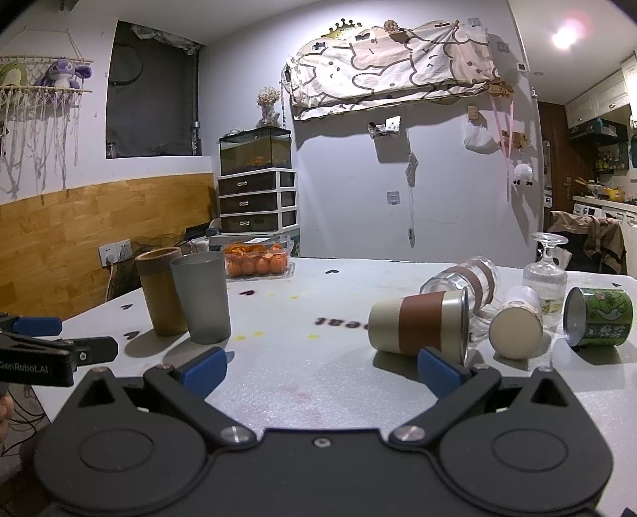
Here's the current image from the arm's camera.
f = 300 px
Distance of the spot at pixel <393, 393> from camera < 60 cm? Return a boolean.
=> True
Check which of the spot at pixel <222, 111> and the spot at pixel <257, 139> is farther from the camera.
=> The spot at pixel <222, 111> sits farther back.
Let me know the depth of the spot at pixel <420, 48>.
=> 94.3 cm, roughly.
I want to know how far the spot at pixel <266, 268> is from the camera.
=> It's roughly 65.6 cm from the lens.
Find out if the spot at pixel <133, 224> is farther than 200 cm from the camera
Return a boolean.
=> False
